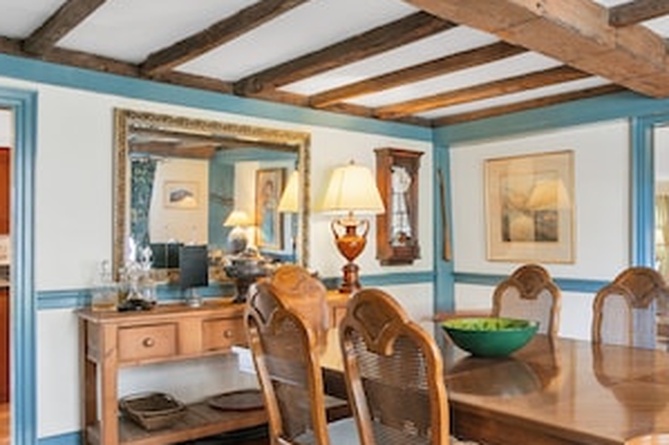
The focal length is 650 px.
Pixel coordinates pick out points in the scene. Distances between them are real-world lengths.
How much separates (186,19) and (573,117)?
2.64 m

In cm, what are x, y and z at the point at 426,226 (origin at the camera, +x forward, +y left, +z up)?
(558, -83, -4)

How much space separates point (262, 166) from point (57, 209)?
1.33 m

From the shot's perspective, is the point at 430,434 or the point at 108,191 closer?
the point at 430,434

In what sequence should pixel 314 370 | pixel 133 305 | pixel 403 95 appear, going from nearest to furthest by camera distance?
pixel 314 370
pixel 133 305
pixel 403 95

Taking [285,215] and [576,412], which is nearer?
[576,412]

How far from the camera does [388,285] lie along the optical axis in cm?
533

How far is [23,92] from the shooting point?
152 inches

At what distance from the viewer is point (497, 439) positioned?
1.68 meters

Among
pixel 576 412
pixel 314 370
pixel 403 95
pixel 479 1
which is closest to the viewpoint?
pixel 576 412

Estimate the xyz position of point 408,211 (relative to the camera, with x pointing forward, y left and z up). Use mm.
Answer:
(5438, -652, 89)

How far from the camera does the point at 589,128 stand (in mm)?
4489

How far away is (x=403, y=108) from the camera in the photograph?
197 inches

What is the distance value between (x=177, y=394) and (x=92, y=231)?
118 cm

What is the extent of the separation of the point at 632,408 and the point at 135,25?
2.94 meters

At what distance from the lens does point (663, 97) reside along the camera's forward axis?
3799 millimetres

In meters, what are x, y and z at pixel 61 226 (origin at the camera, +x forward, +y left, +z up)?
(3.94, 1.50, -0.04)

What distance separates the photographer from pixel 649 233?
13.5ft

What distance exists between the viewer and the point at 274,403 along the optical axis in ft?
7.71

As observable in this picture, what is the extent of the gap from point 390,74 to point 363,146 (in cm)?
114

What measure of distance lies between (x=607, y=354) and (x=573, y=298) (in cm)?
227

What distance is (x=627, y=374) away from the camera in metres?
2.03

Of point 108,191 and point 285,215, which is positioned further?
point 285,215
